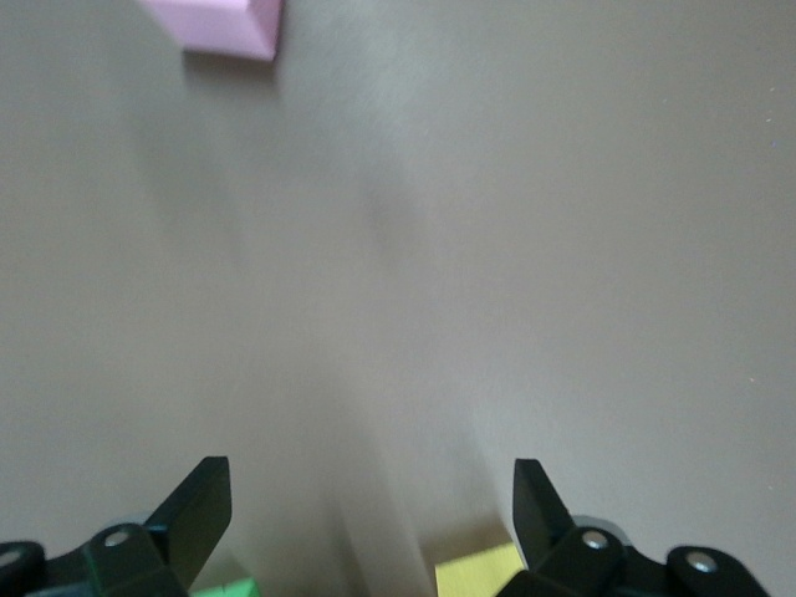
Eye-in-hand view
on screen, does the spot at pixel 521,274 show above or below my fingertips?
Above
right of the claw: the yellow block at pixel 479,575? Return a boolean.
True
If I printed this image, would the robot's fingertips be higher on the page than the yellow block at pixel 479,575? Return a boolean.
True
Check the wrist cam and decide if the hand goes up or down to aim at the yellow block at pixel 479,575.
Down
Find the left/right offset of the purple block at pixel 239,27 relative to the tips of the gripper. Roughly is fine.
0.09 m to the left
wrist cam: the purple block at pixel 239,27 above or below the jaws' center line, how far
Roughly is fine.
0.21 m up
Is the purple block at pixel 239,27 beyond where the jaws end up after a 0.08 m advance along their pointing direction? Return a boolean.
True
